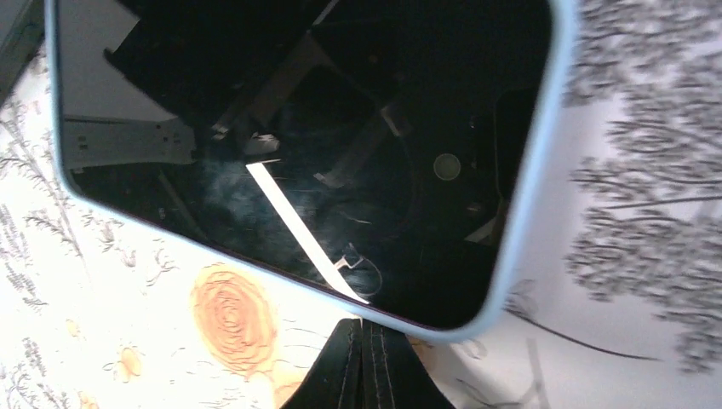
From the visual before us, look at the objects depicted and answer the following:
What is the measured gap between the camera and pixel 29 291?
0.178m

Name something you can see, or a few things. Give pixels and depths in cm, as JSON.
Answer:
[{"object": "phone case", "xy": [523, 196], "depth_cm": 7.6}]

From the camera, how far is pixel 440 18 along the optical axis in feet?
0.252

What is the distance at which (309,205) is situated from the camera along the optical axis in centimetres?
9.7

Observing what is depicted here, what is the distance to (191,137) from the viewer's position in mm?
109

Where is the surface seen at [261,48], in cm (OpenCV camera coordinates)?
(-2.6, -4.2, 9.5)

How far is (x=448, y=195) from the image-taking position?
8.2 cm

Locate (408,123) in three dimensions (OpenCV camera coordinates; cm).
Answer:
(1.0, -1.9, 8.3)

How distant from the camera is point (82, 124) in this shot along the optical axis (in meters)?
0.129

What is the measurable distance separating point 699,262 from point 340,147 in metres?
0.076

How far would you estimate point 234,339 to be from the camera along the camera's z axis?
0.121 meters

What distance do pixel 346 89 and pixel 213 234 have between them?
6.1 cm

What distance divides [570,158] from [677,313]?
0.115 ft

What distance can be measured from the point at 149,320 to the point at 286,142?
9.7 centimetres

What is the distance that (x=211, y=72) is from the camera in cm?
10.3

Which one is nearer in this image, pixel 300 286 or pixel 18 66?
pixel 300 286

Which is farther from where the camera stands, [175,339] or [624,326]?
[175,339]
